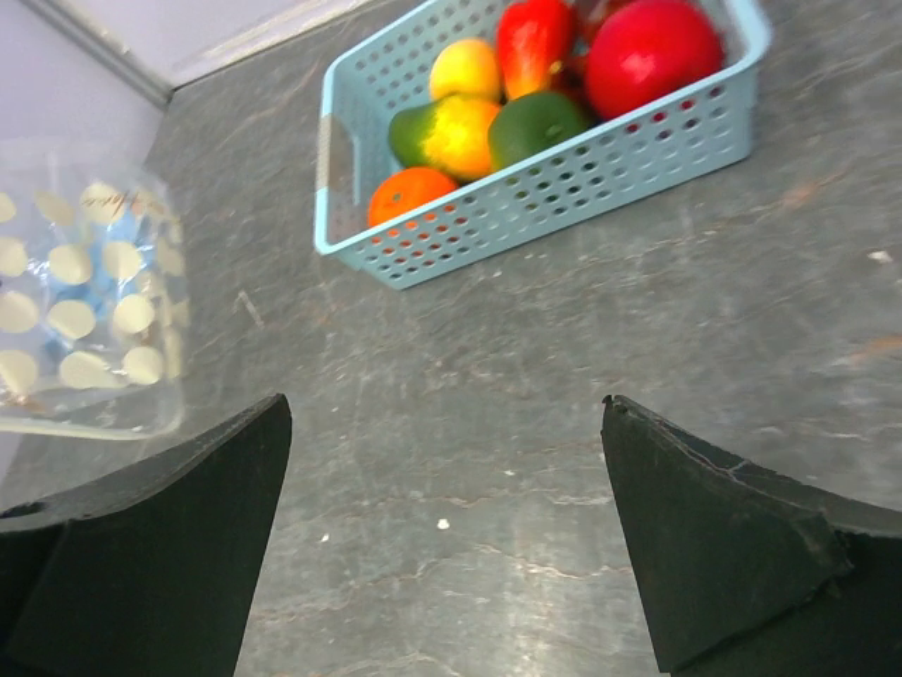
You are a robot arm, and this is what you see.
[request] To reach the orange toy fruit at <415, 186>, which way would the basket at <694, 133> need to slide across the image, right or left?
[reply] Left.
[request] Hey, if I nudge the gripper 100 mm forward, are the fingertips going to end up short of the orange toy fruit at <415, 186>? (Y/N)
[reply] Y.
